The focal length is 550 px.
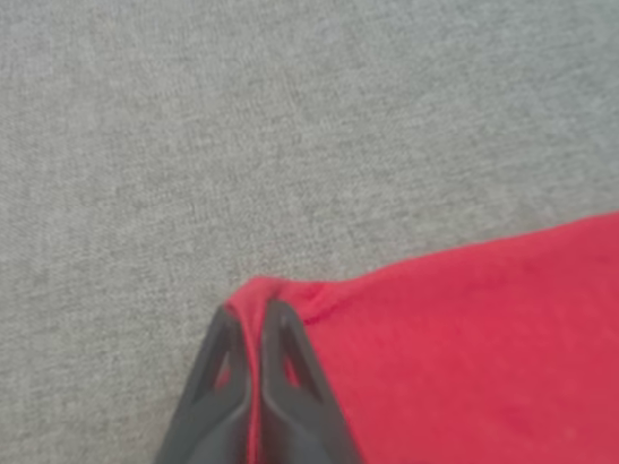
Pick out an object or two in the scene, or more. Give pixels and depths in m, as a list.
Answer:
- red hem (267, 295): 0.105 m

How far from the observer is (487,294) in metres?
0.107

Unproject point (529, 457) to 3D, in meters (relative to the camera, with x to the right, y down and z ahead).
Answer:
(0.037, 0.038, 0.092)

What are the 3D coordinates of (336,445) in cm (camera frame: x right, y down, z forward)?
(0.3, 2.8, 7.0)

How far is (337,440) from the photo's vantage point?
71mm

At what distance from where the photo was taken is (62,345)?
10.4cm

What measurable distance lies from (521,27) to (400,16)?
3.0 centimetres

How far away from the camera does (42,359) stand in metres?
0.103

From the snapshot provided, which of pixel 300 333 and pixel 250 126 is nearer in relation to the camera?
pixel 300 333

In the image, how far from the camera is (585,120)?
5.07 inches

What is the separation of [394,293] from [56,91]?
0.099 meters

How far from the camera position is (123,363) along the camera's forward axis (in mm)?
102

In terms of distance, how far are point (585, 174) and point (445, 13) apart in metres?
0.057

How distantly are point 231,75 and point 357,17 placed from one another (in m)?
0.037

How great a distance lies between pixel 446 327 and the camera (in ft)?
0.342

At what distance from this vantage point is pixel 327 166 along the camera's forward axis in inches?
4.89

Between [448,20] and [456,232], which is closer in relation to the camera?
[456,232]

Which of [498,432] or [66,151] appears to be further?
[66,151]
